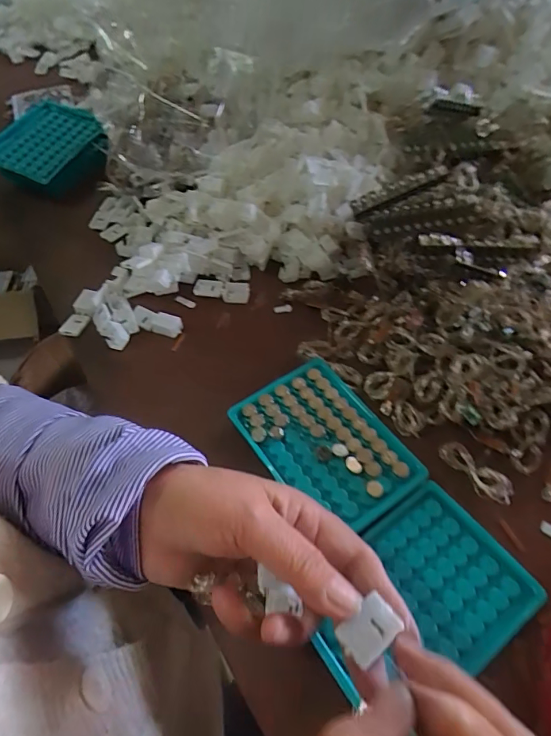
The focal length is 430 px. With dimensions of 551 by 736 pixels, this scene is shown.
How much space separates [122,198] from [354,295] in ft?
1.084

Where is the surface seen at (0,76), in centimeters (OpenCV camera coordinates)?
(-55.7, -59.0, 87.3)

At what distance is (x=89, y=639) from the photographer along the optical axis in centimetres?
27.8

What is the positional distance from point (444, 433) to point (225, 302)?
0.805 feet

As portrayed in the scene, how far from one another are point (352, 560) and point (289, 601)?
0.126 feet

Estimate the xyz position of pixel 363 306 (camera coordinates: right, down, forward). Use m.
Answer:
(0.088, -0.062, 0.433)

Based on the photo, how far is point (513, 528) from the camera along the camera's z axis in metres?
0.310

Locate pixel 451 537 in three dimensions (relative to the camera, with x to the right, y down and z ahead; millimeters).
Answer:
(120, 116, 295)

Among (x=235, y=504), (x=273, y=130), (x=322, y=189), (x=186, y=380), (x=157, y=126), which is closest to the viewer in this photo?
(x=235, y=504)

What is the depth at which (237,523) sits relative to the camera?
205mm

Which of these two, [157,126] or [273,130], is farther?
[157,126]

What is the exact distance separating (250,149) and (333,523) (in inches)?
17.25

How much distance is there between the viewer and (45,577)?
0.802ft

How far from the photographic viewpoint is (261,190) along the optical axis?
0.465 meters

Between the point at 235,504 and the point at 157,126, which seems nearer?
the point at 235,504

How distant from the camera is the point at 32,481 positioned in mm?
242

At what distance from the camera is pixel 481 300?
35.4 cm

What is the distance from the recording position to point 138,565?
228 mm

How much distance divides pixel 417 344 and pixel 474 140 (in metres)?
0.278

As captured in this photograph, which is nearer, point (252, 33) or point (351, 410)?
point (351, 410)

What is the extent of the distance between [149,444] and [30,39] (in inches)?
43.86

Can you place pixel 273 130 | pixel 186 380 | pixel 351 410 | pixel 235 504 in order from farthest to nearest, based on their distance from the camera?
pixel 273 130, pixel 186 380, pixel 351 410, pixel 235 504

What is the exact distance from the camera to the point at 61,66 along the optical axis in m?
0.853
